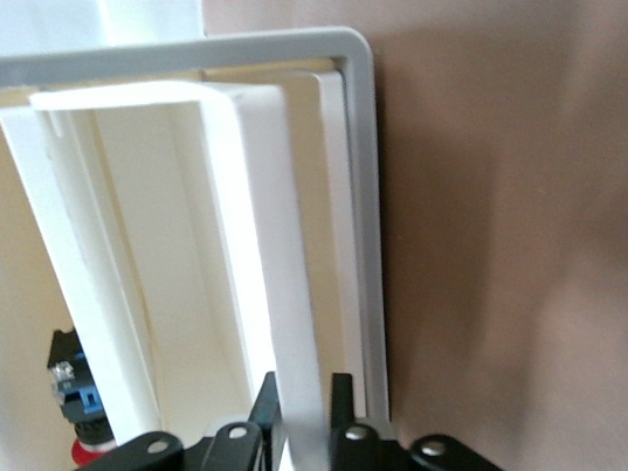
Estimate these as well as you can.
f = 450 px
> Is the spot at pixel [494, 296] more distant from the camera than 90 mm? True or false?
True.
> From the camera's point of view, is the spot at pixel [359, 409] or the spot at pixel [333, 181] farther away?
The spot at pixel [359, 409].
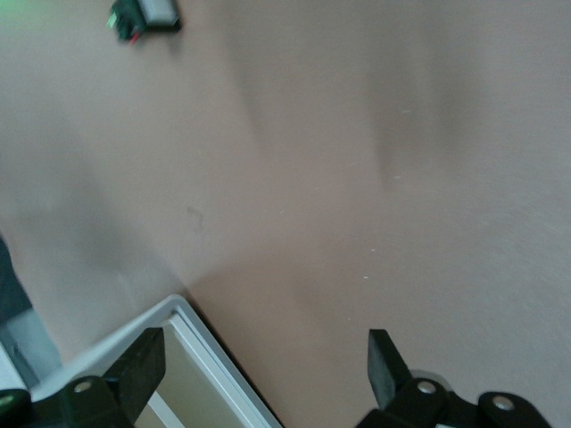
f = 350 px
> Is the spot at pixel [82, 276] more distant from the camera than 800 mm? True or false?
False.
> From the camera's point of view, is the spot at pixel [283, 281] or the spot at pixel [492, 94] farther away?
The spot at pixel [283, 281].
